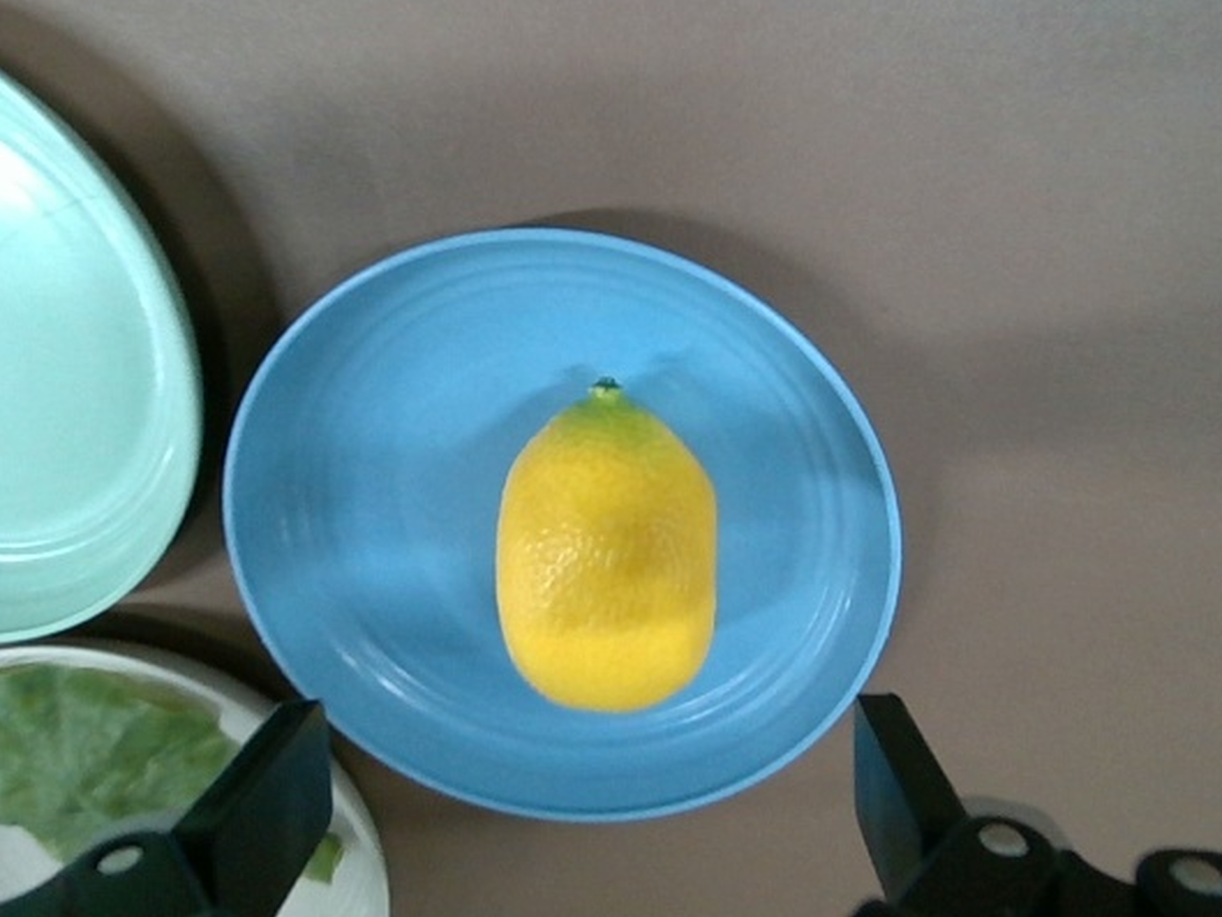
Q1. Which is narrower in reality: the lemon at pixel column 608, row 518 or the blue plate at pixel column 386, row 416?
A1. lemon

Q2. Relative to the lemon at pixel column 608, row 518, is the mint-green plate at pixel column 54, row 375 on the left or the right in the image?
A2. left

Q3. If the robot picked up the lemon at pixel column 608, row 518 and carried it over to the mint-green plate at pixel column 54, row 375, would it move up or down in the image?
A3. up

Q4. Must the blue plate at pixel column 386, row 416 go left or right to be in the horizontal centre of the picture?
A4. right

